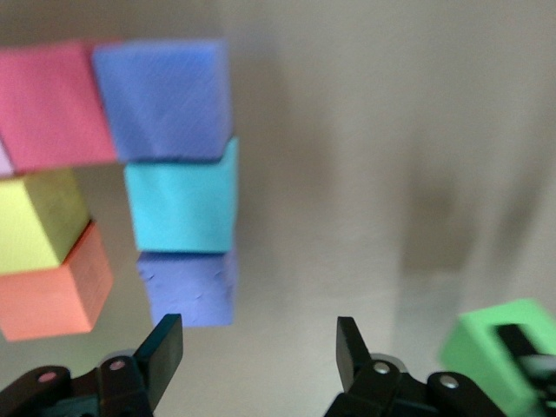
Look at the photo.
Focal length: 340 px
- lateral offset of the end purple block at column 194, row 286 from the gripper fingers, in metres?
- Left 0.050 metres
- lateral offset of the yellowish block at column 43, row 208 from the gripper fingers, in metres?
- Left 0.138 metres
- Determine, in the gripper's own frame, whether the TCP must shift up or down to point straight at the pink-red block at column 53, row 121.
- Up
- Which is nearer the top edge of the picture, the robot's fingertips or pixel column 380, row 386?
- The robot's fingertips
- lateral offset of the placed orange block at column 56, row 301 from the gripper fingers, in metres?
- Left 0.147 metres
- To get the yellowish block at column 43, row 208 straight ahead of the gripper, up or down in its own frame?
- Up
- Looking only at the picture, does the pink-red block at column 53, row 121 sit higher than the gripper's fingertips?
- Yes
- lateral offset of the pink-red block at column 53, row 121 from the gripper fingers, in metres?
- Left 0.110 metres
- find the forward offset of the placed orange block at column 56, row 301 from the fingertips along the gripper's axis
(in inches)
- 2.7 inches
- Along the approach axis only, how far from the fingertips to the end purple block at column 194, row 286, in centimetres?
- 7.1 centimetres
